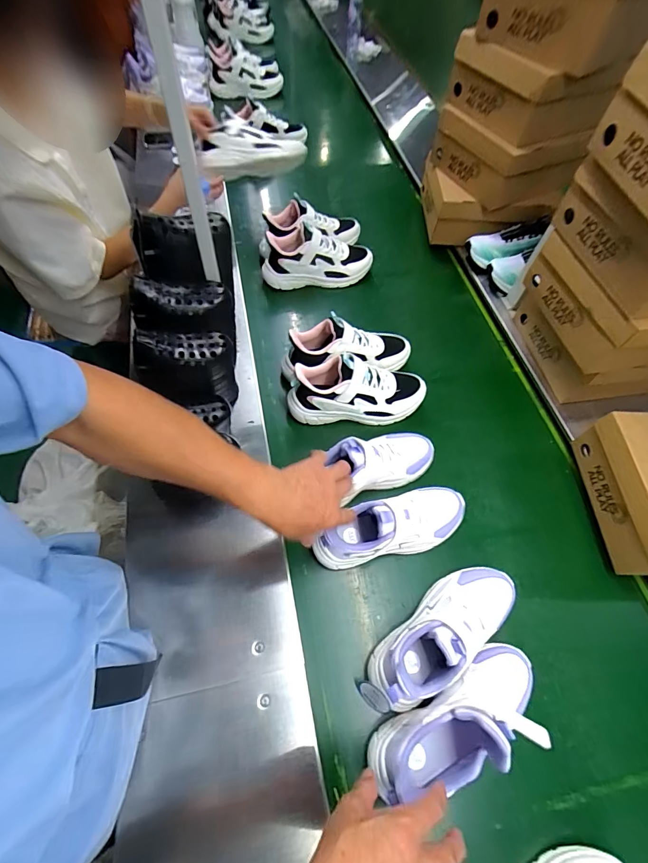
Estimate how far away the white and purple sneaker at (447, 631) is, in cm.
52.4
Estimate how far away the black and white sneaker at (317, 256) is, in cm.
88.9
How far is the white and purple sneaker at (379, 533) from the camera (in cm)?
57.6
